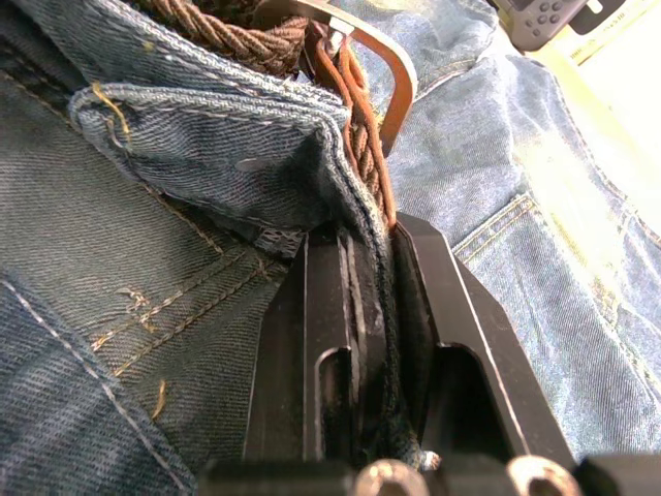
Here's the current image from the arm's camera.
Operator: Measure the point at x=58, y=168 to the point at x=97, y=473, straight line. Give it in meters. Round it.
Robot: About 0.07 m.
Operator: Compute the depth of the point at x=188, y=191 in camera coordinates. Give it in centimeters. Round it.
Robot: About 9 cm.
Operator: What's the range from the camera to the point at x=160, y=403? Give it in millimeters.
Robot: About 77 mm.
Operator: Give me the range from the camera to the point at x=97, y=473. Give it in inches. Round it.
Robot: About 3 in.
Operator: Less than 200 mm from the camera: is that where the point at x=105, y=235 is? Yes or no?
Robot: Yes.
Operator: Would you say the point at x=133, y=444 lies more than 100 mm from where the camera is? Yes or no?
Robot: No.
